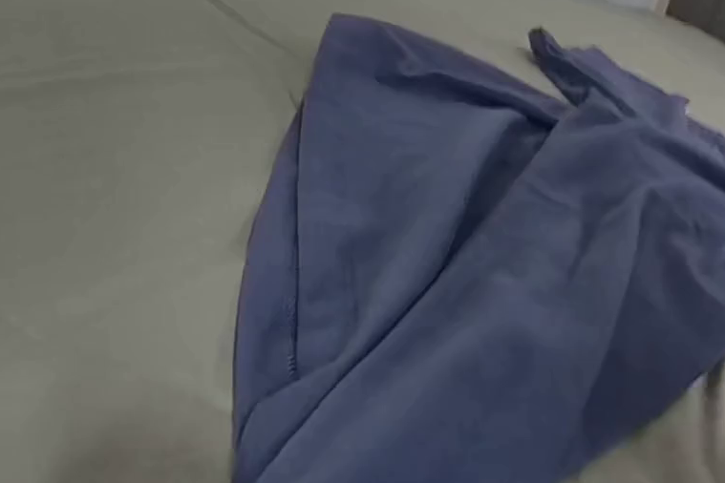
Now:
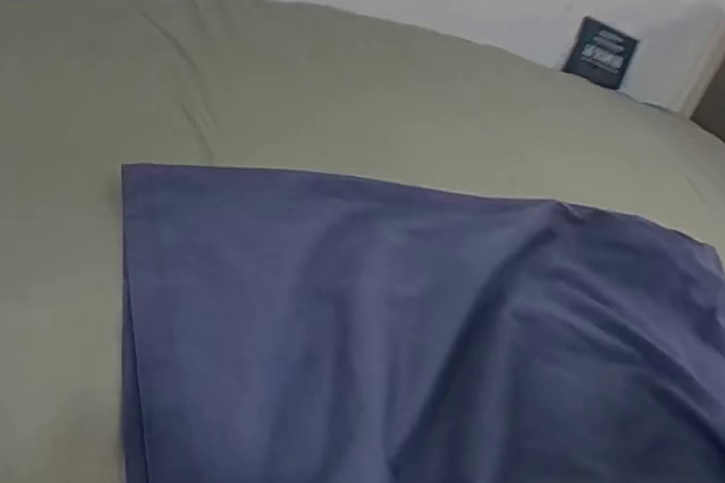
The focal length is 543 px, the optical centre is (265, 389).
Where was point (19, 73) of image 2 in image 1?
out of view
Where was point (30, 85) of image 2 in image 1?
out of view
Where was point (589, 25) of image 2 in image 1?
out of view
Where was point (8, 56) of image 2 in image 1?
out of view
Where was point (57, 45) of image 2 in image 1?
out of view
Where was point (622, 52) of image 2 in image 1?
out of view
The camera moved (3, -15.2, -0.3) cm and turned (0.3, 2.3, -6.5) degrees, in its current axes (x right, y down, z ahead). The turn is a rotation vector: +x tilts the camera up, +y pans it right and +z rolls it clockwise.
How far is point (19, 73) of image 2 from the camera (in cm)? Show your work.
Same point in image 1: out of view, so can't triangulate
Depth by eye ≈ 44.0 cm
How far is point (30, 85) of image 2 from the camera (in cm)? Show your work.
Same point in image 1: out of view, so can't triangulate
Depth by eye ≈ 42.8 cm
